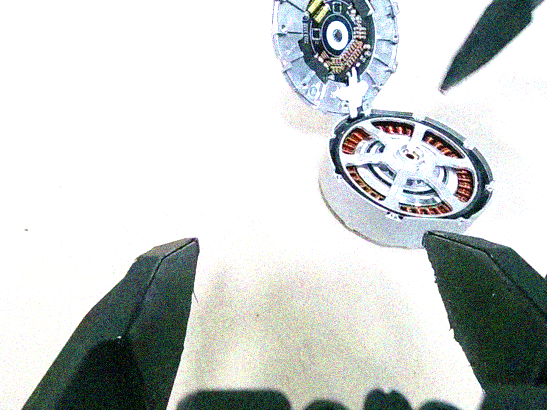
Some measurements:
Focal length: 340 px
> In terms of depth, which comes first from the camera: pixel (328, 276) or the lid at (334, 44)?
pixel (328, 276)
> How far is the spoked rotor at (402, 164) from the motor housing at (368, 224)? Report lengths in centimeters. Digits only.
4.2
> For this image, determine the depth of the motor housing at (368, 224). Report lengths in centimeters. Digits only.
17.3
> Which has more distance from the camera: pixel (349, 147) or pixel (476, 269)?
pixel (349, 147)
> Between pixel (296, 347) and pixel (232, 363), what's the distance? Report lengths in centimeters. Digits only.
2.7
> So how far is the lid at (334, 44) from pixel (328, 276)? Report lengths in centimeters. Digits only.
13.4
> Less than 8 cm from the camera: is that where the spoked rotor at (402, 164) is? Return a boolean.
False
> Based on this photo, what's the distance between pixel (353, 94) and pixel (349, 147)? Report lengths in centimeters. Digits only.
3.5
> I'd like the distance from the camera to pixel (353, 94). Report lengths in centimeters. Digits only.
20.2
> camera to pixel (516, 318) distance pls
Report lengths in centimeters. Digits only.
6.5
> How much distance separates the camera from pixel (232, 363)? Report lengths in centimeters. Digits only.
13.4
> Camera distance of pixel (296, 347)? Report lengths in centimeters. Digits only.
14.1
